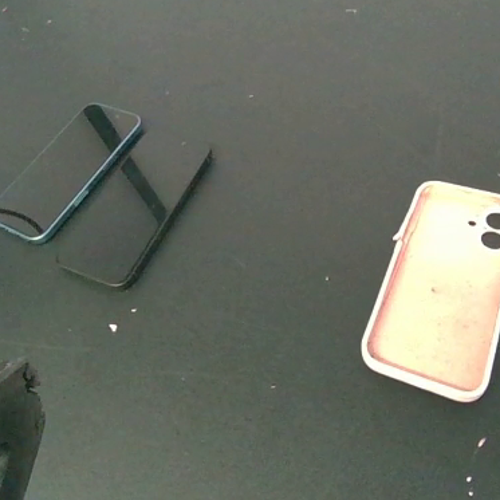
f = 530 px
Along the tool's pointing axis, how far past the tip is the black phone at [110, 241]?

27.9 cm from the fingertips.

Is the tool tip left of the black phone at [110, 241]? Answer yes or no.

no

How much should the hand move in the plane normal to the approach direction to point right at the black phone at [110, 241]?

Go 13.2 cm to the left and 13.2 cm down.

